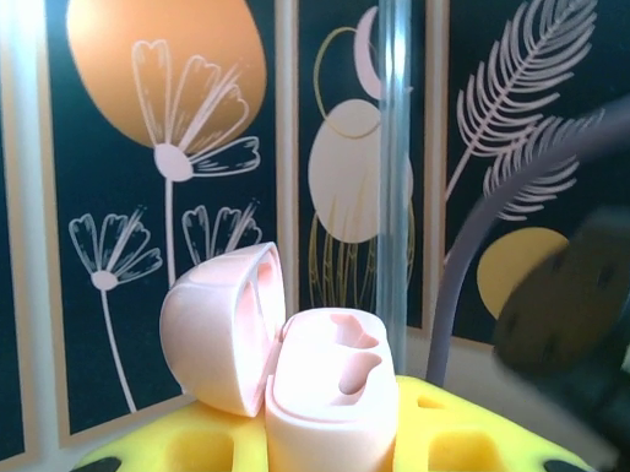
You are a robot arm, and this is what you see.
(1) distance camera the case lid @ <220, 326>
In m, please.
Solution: 0.069
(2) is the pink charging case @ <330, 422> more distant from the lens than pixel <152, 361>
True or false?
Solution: False.
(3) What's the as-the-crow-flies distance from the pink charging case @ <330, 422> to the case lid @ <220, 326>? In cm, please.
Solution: 2.0
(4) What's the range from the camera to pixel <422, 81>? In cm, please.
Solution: 86.1
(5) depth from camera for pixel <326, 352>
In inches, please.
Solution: 3.2
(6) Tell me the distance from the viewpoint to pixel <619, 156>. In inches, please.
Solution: 26.1
